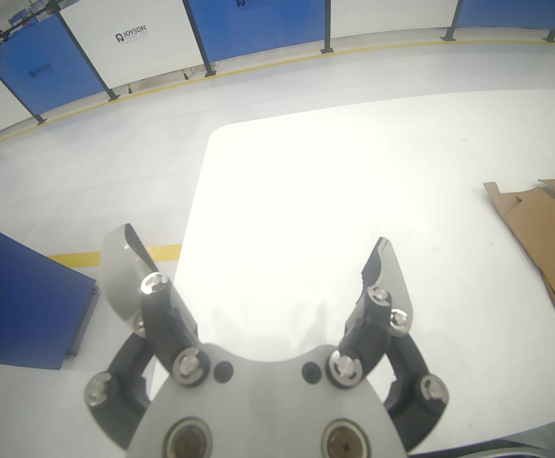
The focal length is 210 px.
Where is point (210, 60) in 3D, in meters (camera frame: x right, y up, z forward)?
(-0.805, 2.283, 2.730)

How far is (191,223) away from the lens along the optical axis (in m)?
0.364

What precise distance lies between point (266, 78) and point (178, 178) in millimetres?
1701

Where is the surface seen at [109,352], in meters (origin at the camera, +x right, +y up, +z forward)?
(-0.795, -0.616, 0.980)

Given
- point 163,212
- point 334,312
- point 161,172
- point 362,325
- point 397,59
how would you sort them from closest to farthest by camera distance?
1. point 362,325
2. point 334,312
3. point 163,212
4. point 161,172
5. point 397,59

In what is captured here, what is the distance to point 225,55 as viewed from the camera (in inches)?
105.44

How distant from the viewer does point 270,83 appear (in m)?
2.288

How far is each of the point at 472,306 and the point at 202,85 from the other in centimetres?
328.2

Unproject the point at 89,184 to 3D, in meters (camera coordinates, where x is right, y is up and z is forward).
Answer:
(-1.644, 0.407, 1.822)

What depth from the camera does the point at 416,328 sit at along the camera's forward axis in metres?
0.222

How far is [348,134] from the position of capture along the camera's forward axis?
0.434 meters

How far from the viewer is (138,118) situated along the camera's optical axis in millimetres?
2441

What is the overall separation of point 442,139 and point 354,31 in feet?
9.485

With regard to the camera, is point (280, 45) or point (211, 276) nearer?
point (211, 276)

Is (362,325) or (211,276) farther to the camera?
(211,276)

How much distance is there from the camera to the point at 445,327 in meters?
0.217

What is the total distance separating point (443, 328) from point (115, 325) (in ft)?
4.468

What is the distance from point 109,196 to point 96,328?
1.075 meters

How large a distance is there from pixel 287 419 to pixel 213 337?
0.235 metres

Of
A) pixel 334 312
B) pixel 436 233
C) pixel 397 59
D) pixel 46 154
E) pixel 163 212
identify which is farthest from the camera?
pixel 46 154

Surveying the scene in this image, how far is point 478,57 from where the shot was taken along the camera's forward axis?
6.165 ft

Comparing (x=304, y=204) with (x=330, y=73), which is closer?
(x=304, y=204)

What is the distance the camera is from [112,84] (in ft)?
9.735
